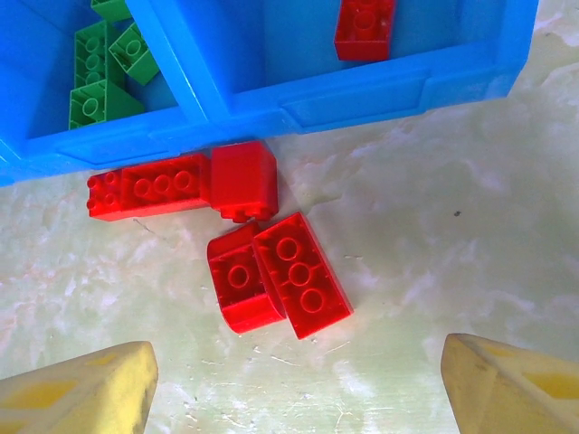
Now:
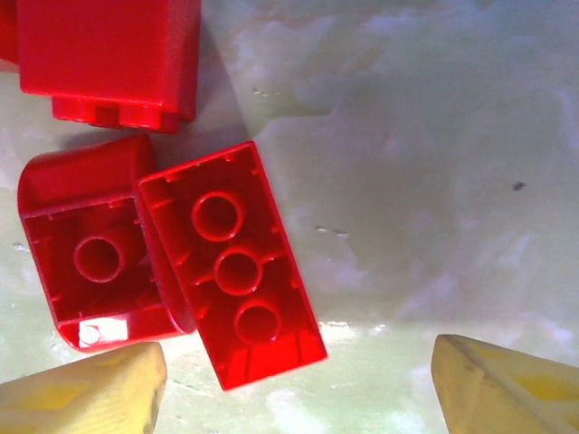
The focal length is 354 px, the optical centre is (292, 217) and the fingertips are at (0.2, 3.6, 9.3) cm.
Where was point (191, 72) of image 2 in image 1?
[273, 191]
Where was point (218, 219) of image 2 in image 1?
[288, 250]
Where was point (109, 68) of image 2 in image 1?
[240, 193]
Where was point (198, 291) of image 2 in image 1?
[282, 287]
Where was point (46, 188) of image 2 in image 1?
[218, 247]
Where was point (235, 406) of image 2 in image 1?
[314, 373]
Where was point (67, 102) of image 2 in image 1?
[225, 210]
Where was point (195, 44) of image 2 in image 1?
[275, 180]
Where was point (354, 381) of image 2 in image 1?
[385, 351]
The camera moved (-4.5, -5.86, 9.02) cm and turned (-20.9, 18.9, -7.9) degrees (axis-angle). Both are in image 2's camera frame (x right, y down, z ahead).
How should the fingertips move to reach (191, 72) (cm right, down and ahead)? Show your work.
In image 1: (273, 191)
Lens distortion: small
Without the rotation = (273, 191) rotated by (20.9, -18.9, 7.9) degrees = (154, 30)
Shift in y = 30 - 72 = -42 px
Pixels from centre = 30 - 217 = -187 px
Depth = (focal length · move down - pixels from centre · move ahead) / shift = (354 · (-5.86) - (-187) · 9.02) / (-42) = (-2074.44 - (-1686.74)) / (-42) = -387.7 / (-42) = 9.2 cm
Right of the camera = (x - centre x) · depth / focal length = (191 - 292) · 9.2 / 354 = -2.6 cm
Down from the camera = (y - centre y) · depth / focal length = (72 - 217) · 9.2 / 354 = -3.8 cm
From the fingertips = (right, down, depth) - fingertips = (-2.6, -3.8, 9.2) - (0.2, 3.6, 9.3) = (-2.8, -7.4, -0.1) cm
Between the fingers? no
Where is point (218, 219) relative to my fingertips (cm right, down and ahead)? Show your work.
In image 1: (288, 250)
Lens distortion: small
Without the rotation = (288, 250) rotated by (20.9, -18.9, 7.9) degrees = (167, 106)
Shift in y = 106 - 219 = -113 px
Pixels from centre = 106 - 217 = -111 px
Depth = (focal length · move down - pixels from centre · move ahead) / shift = (354 · (-5.86) - (-111) · 9.02) / (-113) = (-2074.44 - (-1001.22)) / (-113) = -1073.22 / (-113) = 9.5 cm
Right of the camera = (x - centre x) · depth / focal length = (218 - 292) · 9.5 / 354 = -2.0 cm
Down from the camera = (y - centre y) · depth / focal length = (219 - 217) · 9.5 / 354 = 0.1 cm
From the fingertips = (right, down, depth) - fingertips = (-2.0, 0.1, 9.5) - (0.2, 3.6, 9.3) = (-2.2, -3.5, 0.2) cm
Between the fingers? no
